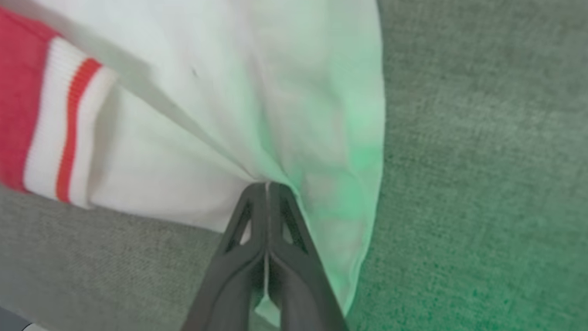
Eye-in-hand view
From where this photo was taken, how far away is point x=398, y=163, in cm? 9.3 centimetres
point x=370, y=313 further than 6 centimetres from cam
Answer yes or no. Yes
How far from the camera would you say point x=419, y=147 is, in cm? 9.2 centimetres
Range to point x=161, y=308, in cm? 12.2 centimetres
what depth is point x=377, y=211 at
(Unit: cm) 9.8 centimetres
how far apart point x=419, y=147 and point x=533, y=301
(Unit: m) 0.043 metres
